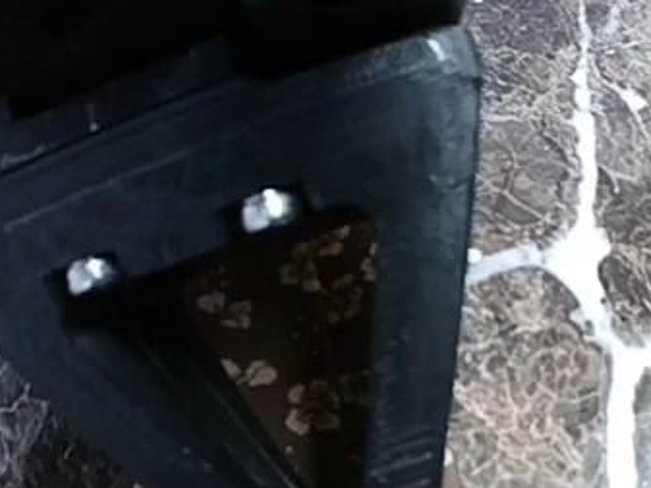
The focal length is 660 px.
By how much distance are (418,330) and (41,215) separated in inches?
1.53

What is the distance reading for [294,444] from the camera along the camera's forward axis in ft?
0.372

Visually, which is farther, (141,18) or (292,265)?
(292,265)

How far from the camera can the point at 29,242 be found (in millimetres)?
62

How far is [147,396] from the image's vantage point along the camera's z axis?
0.070 metres

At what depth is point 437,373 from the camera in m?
0.066

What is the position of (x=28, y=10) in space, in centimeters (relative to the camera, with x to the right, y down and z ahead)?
(-2.5, -2.0, 4.9)

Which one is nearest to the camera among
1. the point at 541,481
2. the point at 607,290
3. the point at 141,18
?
the point at 141,18

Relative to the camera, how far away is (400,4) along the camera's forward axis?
0.183 ft

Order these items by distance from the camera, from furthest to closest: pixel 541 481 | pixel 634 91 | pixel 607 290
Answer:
pixel 634 91 > pixel 607 290 > pixel 541 481

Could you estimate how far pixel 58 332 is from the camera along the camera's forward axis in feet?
0.210

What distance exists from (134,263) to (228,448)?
30 millimetres

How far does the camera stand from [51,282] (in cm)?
6.6

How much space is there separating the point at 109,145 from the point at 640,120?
143 millimetres

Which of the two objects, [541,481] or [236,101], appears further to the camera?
[541,481]

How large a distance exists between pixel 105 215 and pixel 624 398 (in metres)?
0.099

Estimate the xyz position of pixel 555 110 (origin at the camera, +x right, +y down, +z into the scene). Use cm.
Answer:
(5.9, -3.5, 16.2)

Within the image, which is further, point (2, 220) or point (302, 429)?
point (302, 429)

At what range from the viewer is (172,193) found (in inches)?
2.47

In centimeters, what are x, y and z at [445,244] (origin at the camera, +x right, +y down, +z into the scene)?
(1.1, 0.0, 6.0)

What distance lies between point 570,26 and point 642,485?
136mm

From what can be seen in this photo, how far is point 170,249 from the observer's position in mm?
64
